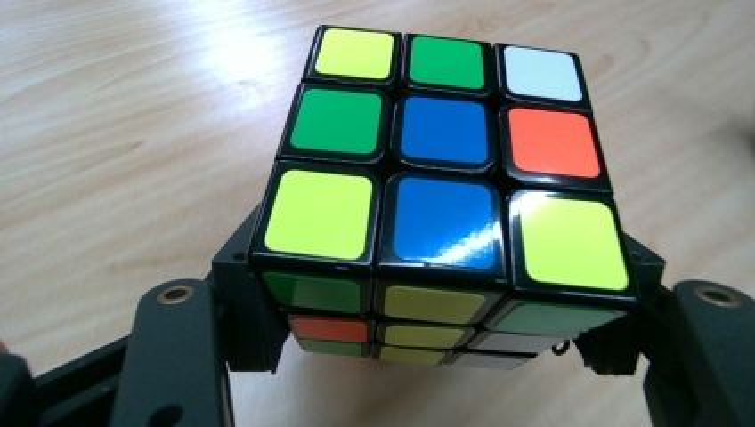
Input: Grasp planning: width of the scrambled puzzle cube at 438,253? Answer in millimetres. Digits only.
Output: 61
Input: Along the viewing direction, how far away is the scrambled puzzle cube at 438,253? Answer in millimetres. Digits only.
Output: 62
